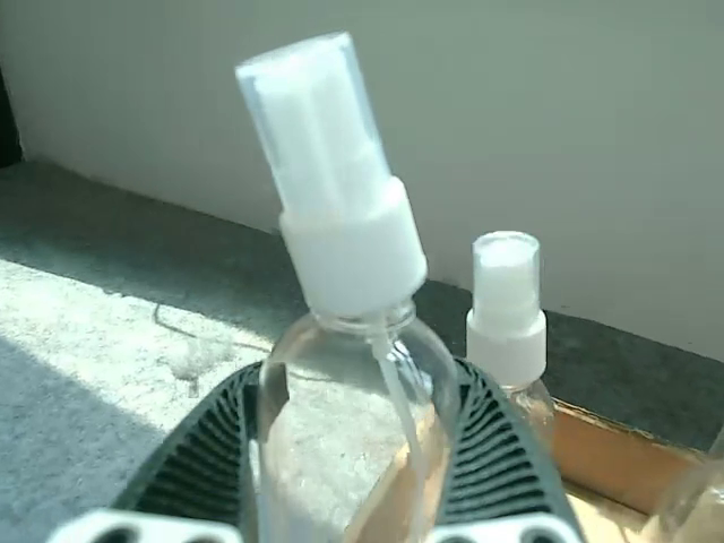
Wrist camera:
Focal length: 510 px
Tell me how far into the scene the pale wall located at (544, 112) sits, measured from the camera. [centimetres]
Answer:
30.9 centimetres
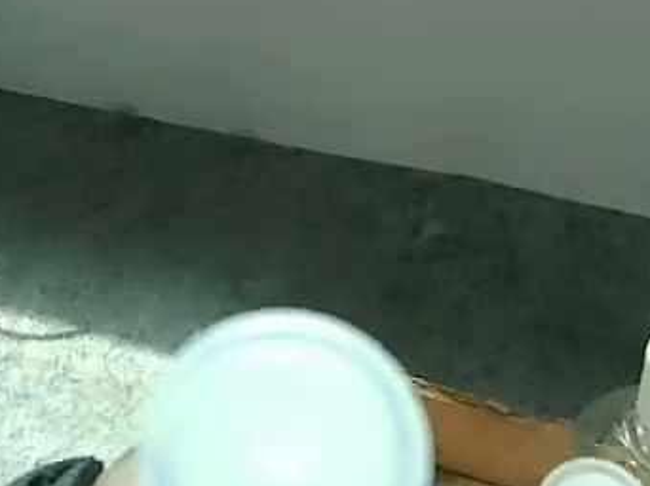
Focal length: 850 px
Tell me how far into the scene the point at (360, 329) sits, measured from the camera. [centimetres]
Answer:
33.8 centimetres
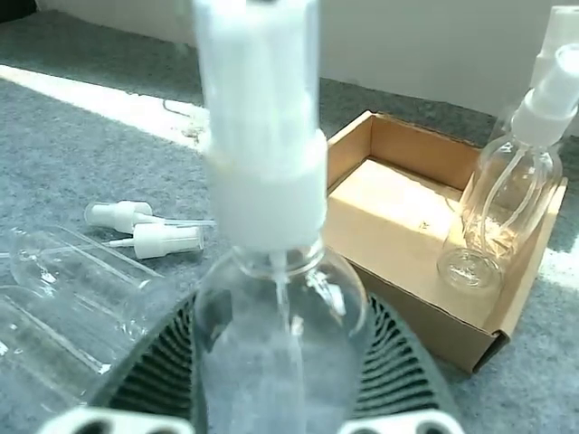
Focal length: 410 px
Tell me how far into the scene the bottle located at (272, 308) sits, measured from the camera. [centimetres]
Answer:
9.3 centimetres
